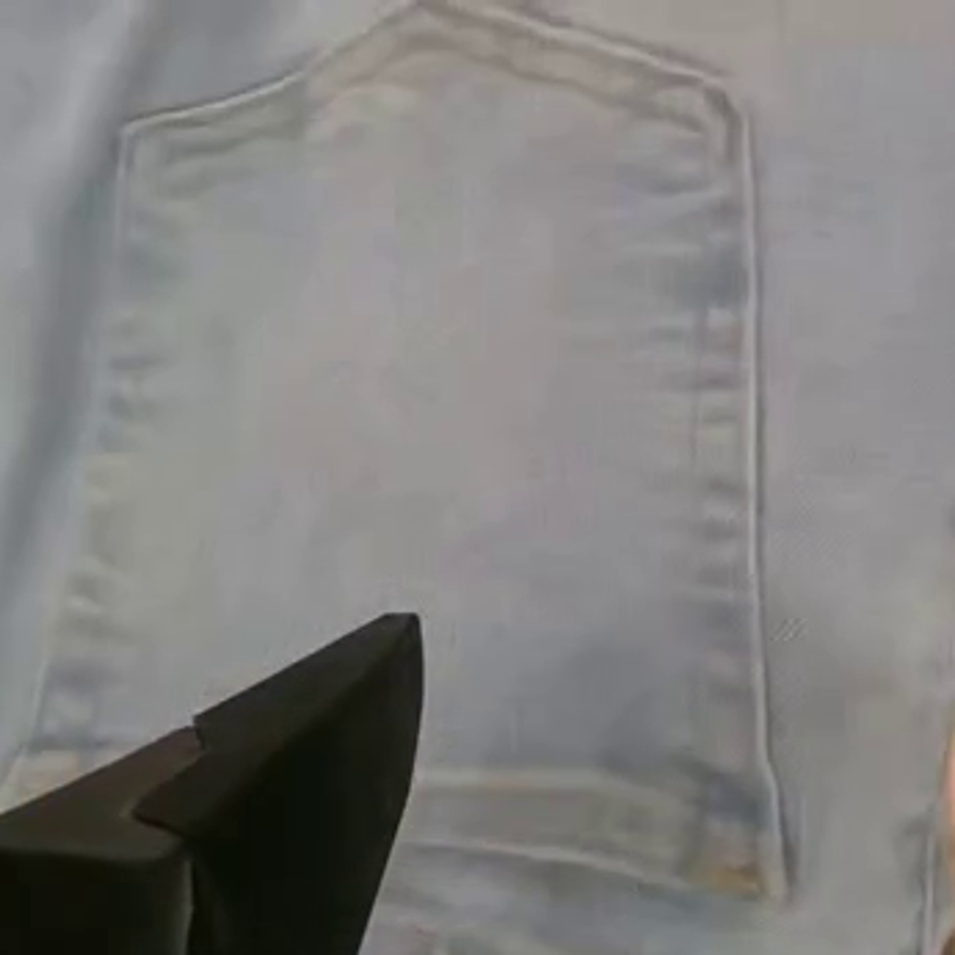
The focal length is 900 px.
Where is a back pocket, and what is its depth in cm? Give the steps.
Location: (426, 360)
Edges: (103, 373), (755, 473)
Size in pixels = √((755 - 103)² + (473 - 373)²) = 660 px
Real size ≈ 15.4 cm
Distance from the camera = focal length × real size / size in pixels = 900 × 15.4 / 660 = 21.0 cm
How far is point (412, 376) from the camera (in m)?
0.208
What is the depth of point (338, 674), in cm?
8.5
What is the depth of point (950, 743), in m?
0.212
